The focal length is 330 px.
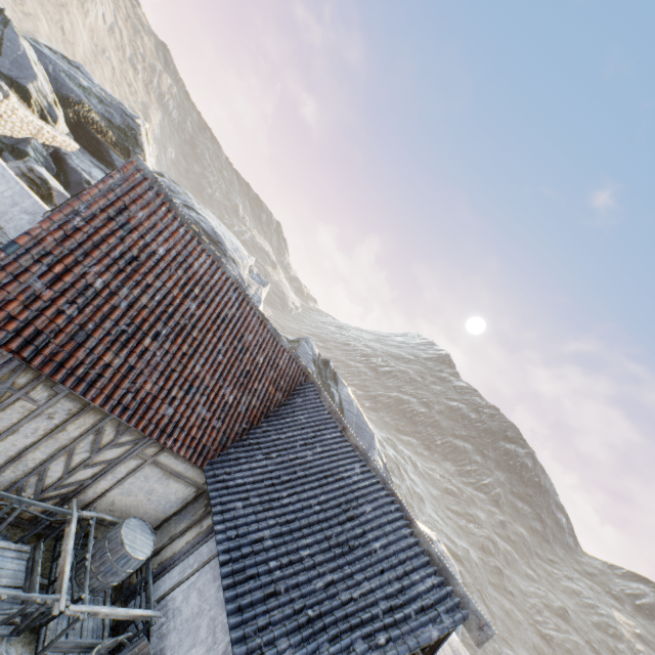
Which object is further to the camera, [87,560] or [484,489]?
[484,489]

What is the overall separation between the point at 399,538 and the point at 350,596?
156cm

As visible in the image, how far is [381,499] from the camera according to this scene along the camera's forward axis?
295 inches

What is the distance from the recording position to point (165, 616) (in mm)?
6488

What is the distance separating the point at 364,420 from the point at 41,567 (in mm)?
22678

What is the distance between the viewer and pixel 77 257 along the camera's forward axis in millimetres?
5672

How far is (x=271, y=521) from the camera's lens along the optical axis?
6648mm

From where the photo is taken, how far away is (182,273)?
24.6ft

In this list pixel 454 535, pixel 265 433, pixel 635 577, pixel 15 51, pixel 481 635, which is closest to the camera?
pixel 481 635

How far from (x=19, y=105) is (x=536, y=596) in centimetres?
8105

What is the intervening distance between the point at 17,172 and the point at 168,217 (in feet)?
32.6

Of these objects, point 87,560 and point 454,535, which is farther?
point 454,535

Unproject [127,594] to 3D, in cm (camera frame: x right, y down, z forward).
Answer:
(-436, 581, 713)

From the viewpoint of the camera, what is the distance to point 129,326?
248 inches

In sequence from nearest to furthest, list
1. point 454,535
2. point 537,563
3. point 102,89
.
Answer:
1. point 102,89
2. point 454,535
3. point 537,563

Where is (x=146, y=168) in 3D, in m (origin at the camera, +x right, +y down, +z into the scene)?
(-3.80, -3.35, 6.89)

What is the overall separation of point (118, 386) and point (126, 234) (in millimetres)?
2948

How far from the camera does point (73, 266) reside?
220 inches

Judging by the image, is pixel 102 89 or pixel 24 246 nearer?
pixel 24 246

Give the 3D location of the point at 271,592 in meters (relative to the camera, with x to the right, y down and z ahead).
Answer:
(-0.94, 4.44, 5.50)

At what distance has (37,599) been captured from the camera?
4.86 meters

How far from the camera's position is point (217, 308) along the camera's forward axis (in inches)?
323

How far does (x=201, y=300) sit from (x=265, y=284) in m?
21.0
